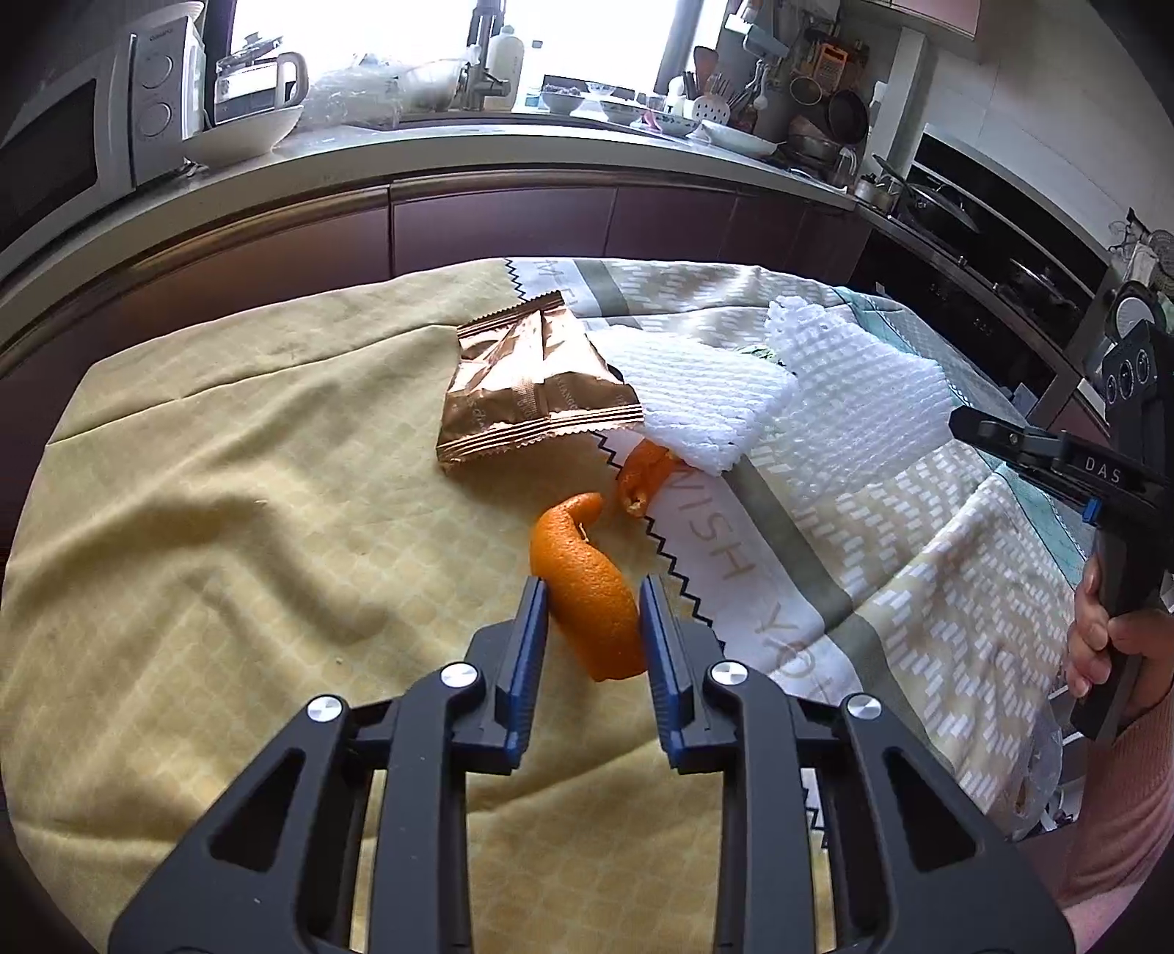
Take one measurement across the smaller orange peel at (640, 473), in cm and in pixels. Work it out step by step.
True size ≈ 1.9 cm
Opposite edges: (625, 459), (658, 490)
Size in the image = √((658 − 625)² + (490 − 459)²) = 45 px
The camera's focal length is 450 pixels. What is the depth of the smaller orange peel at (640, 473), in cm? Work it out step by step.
Distance from the camera = focal length × true size ÷ size in the image = 450 × 1.9 ÷ 45 = 19.0 cm
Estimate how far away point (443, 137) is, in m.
0.376
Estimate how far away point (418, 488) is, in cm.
17.6
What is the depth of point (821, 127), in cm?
121.7
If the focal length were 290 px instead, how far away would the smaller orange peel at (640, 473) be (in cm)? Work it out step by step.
Distance from the camera = focal length × true size ÷ size in the image = 290 × 1.9 ÷ 45 = 12.2 cm
